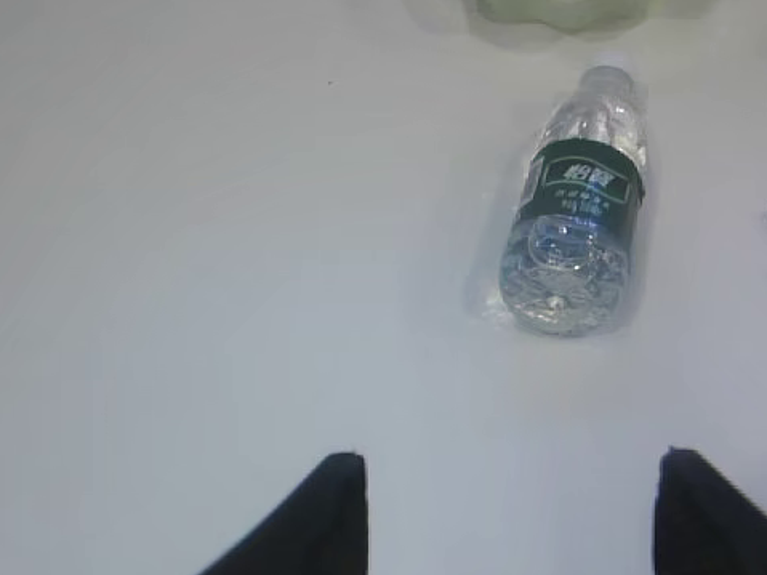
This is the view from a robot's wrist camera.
Operator: lateral offset of the bottle near 564,274 from the gripper fingers (millimeters)? Just the number. Use signs: + is right.
Robot: 27
Operator: How far must I push the gripper forward so the fingertips line up with the bottle near 564,274 (millimeters)? Just the number.
Robot: 238
